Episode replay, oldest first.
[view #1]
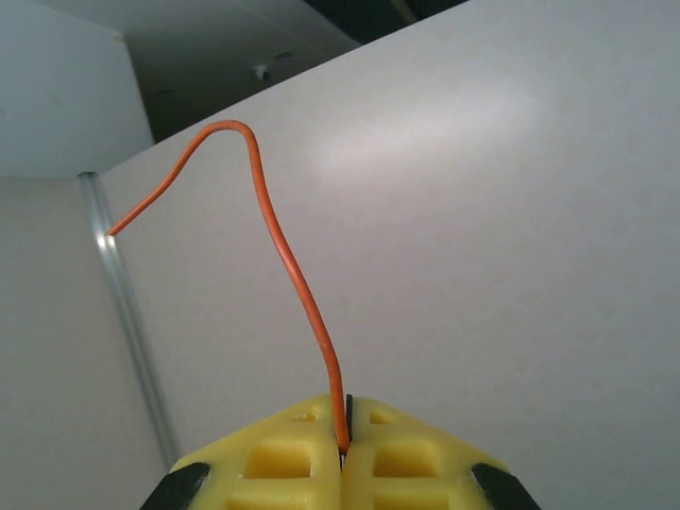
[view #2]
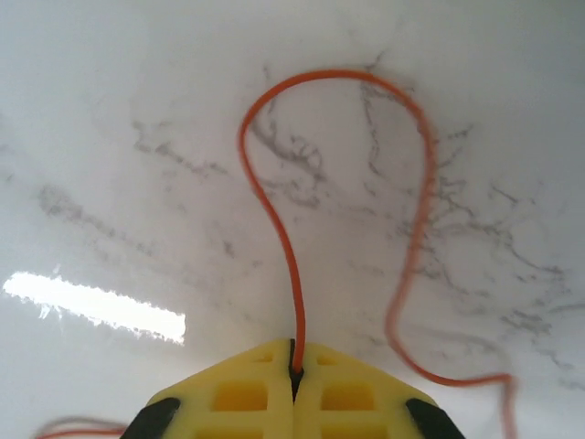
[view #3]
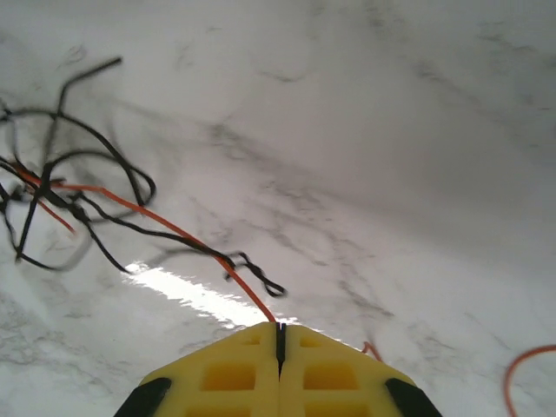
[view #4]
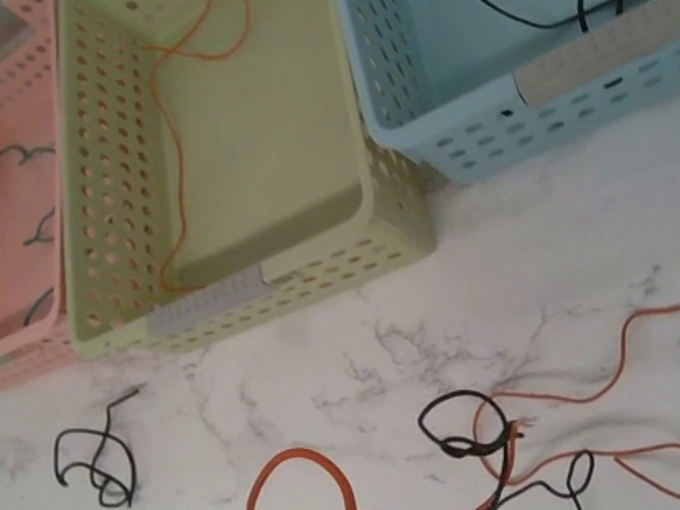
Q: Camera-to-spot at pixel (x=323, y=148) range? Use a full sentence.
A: The distance from the camera to the spot at pixel (x=323, y=148) is 0.410 meters.
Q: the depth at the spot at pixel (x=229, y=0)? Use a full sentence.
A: Looking through the camera, the spot at pixel (x=229, y=0) is about 0.497 meters away.
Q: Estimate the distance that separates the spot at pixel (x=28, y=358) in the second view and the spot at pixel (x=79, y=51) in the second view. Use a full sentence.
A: Measured in 3D, the distance from the spot at pixel (x=28, y=358) in the second view to the spot at pixel (x=79, y=51) in the second view is 0.080 meters.
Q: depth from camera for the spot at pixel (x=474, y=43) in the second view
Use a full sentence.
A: The distance between the lens and the spot at pixel (x=474, y=43) in the second view is 0.083 meters.
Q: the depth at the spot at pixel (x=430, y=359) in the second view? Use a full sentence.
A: Seen from the camera, the spot at pixel (x=430, y=359) in the second view lies at a depth of 0.101 meters.
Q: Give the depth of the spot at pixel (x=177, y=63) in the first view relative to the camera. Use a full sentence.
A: The range from the camera to the spot at pixel (x=177, y=63) in the first view is 1.719 meters.
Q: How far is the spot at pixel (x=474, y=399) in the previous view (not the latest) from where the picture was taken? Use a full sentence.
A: Seen from the camera, the spot at pixel (x=474, y=399) in the previous view (not the latest) lies at a depth of 0.163 meters.
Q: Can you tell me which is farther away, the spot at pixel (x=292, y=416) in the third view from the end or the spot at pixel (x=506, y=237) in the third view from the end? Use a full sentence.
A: Comparing how far the spot at pixel (x=292, y=416) in the third view from the end and the spot at pixel (x=506, y=237) in the third view from the end are from the camera, the farther is the spot at pixel (x=506, y=237) in the third view from the end.
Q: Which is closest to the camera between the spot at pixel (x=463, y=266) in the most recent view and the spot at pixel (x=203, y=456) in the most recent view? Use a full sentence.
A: The spot at pixel (x=463, y=266) in the most recent view and the spot at pixel (x=203, y=456) in the most recent view differ in depth, and the closer of them is the spot at pixel (x=463, y=266) in the most recent view.
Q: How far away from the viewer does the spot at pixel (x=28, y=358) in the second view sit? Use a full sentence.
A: From the lens, the spot at pixel (x=28, y=358) in the second view is about 0.097 meters away.
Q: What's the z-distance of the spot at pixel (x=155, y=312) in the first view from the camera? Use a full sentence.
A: The spot at pixel (x=155, y=312) in the first view appears at a camera distance of 0.938 meters.
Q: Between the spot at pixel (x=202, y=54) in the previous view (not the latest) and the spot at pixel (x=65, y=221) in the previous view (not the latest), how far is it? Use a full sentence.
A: Between the spot at pixel (x=65, y=221) in the previous view (not the latest) and the spot at pixel (x=202, y=54) in the previous view (not the latest), the distance is 0.116 meters.
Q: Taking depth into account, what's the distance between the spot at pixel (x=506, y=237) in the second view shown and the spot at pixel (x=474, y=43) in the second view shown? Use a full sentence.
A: The spot at pixel (x=474, y=43) in the second view shown lies at a distance from the spot at pixel (x=506, y=237) in the second view shown of about 0.049 meters.
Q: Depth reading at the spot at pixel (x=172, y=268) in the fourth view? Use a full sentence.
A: The spot at pixel (x=172, y=268) in the fourth view appears at a camera distance of 0.457 meters.
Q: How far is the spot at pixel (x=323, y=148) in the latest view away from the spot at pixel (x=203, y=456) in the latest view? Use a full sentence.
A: Measured in 3D, the distance from the spot at pixel (x=323, y=148) in the latest view to the spot at pixel (x=203, y=456) in the latest view is 0.208 meters.
